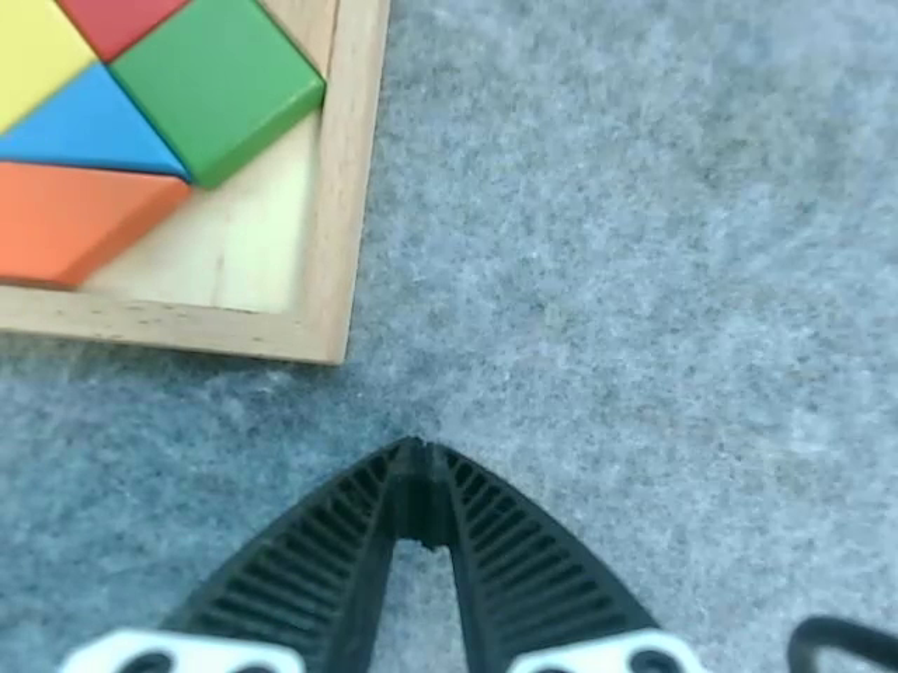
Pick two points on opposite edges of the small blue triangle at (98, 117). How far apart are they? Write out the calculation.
True span ≈ 2.3 cm
Endpoints: (93, 168), (105, 66)
Span in pixels = √((105 − 93)² + (168 − 66)²) = 103 px
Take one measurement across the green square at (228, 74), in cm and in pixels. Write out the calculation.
True span ≈ 3.4 cm
Endpoints: (157, 130), (282, 33)
Span in pixels = √((282 − 157)² + (130 − 33)²) = 158 px
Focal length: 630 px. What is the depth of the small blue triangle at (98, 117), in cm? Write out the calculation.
Depth = focal length × true span ÷ span in pixels = 630 × 2.3 ÷ 103 = 14.1 cm
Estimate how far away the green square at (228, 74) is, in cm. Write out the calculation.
Depth = focal length × true span ÷ span in pixels = 630 × 3.4 ÷ 158 = 13.6 cm
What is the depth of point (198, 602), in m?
0.082
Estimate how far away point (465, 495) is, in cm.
10.7
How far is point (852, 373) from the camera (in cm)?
13.4
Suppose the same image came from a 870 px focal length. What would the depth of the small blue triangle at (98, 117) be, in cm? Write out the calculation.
Depth = focal length × true span ÷ span in pixels = 870 × 2.3 ÷ 103 = 19.4 cm
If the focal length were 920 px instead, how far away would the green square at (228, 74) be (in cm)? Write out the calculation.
Depth = focal length × true span ÷ span in pixels = 920 × 3.4 ÷ 158 = 19.8 cm
